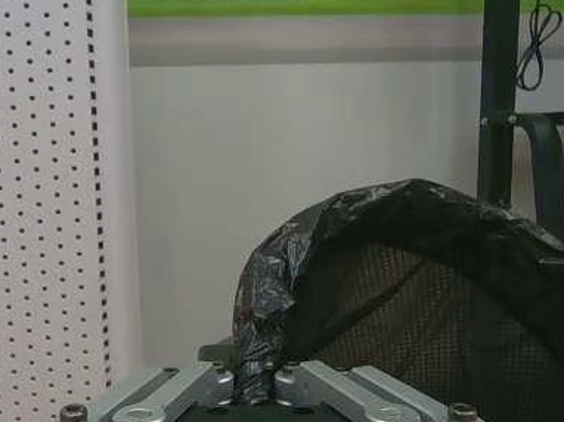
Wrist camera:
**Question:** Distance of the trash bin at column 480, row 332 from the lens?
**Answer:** 29.7 centimeters

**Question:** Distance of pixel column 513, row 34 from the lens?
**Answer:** 100.7 centimeters

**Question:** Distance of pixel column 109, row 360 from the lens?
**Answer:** 55.4 centimeters

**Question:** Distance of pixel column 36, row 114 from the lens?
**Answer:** 50.6 centimeters

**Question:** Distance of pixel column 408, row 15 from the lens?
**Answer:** 111.2 centimeters

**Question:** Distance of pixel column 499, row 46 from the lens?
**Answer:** 100.9 centimeters

